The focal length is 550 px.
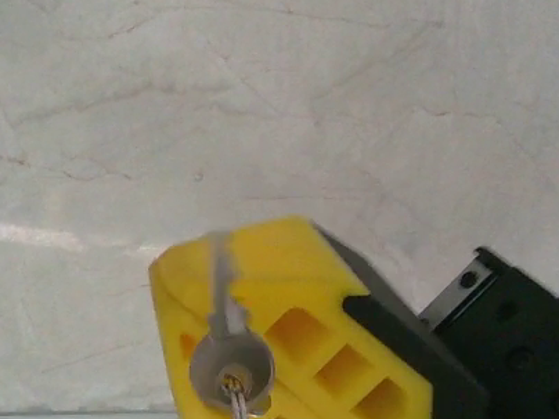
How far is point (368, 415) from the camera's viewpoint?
0.363ft

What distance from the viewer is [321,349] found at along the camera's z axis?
0.347 ft

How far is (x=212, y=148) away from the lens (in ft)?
0.951

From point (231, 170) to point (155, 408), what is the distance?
170mm

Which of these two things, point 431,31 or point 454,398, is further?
point 431,31

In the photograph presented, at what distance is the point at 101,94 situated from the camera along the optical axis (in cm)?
25.3

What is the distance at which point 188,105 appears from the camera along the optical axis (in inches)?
10.80

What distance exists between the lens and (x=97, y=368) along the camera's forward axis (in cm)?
31.3

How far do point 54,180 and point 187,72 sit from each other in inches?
3.26

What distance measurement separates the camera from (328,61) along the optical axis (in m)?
0.300

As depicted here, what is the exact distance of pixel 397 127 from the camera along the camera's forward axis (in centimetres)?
34.1

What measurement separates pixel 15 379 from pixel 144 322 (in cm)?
7.9

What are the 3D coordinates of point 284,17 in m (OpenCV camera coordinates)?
(0.002, -0.095, 0.279)

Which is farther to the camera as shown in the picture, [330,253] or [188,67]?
[188,67]

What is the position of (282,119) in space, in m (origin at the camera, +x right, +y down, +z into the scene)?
(0.001, -0.048, 0.302)

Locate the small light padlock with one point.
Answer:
(231, 371)

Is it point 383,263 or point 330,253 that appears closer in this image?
point 330,253

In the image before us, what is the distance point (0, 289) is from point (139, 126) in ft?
0.361
